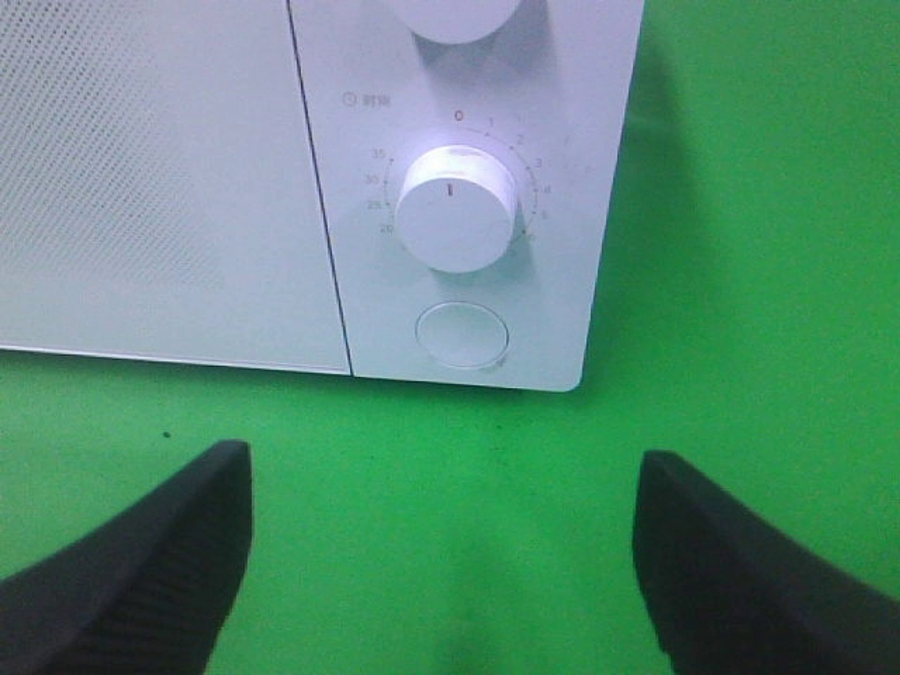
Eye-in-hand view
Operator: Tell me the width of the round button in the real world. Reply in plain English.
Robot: To fit around the round button, the fingers should spread 3.5cm.
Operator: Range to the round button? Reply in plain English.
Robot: The distance from the camera to the round button is 26.4cm.
